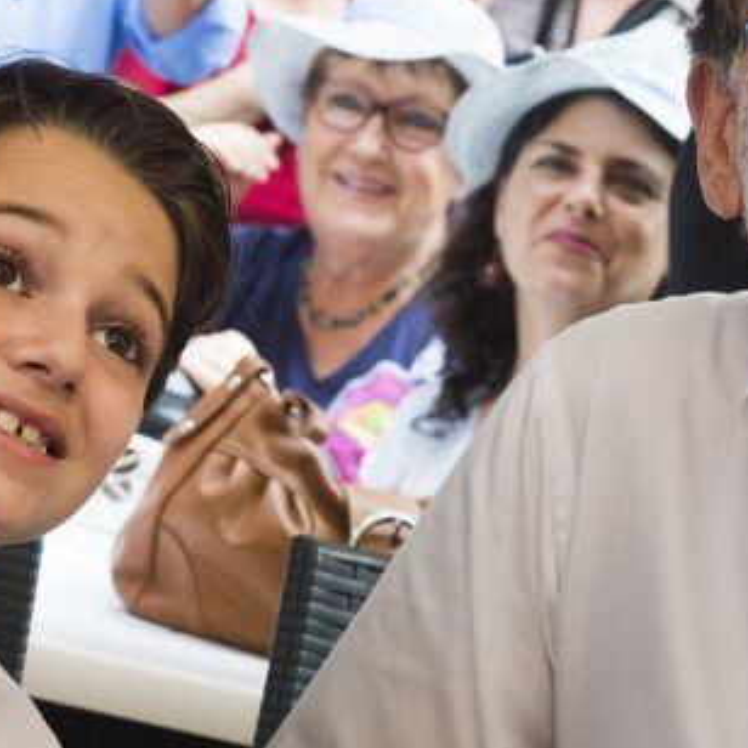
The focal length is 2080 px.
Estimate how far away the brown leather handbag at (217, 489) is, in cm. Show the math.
Edges: (310, 406), (156, 624)
Real size ≈ 30.9 cm
Size in pixels = √((310 - 156)² + (624 - 406)²) = 267 px
Distance = focal length · real size / size in pixels = 2080 · 30.9 / 267 = 240.7 cm
